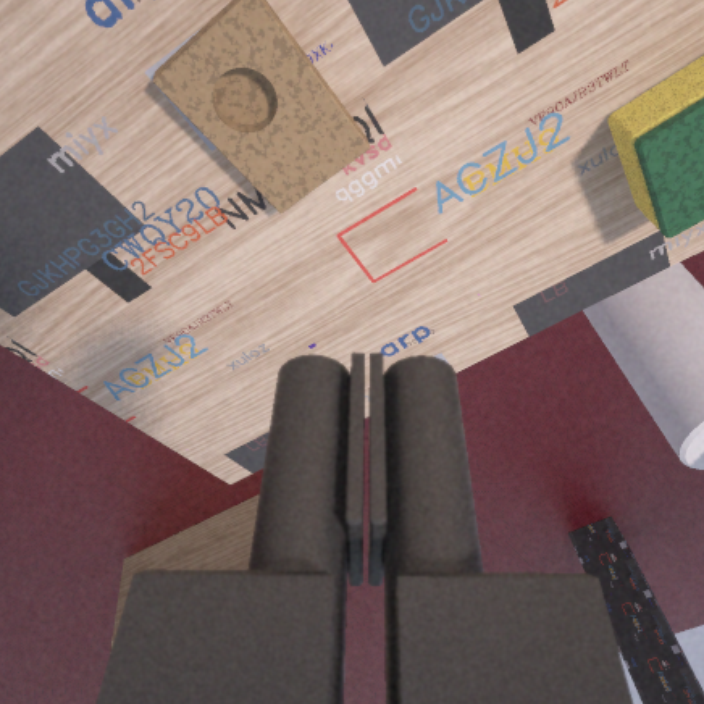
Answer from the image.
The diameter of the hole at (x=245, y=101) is 0.023 metres.
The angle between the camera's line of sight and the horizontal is 45°.
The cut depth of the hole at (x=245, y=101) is 0.007 metres.
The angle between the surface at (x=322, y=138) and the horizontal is 0°.
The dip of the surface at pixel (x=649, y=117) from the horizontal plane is 88°.
